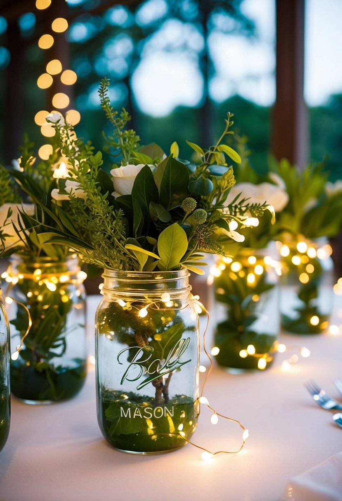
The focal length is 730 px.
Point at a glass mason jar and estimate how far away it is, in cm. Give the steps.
Location: (147, 360)
Edges: (145, 271), (148, 453)
Size in the image = √((148 − 145)² + (453 − 271)²) = 182 px
True size ≈ 16.8 cm
Depth = focal length × true size ÷ size in the image = 730 × 16.8 ÷ 182 = 67.4 cm
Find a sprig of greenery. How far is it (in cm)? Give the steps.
Location: (119, 132)
Edges: (102, 78), (129, 162)
Size in the image = √((129 − 102)² + (162 − 78)²) = 88 px
True size ≈ 8.7 cm
Depth = focal length × true size ÷ size in the image = 730 × 8.7 ÷ 88 = 72.2 cm
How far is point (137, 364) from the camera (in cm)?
66.3
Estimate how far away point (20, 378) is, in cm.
79.1
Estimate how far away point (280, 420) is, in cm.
76.8
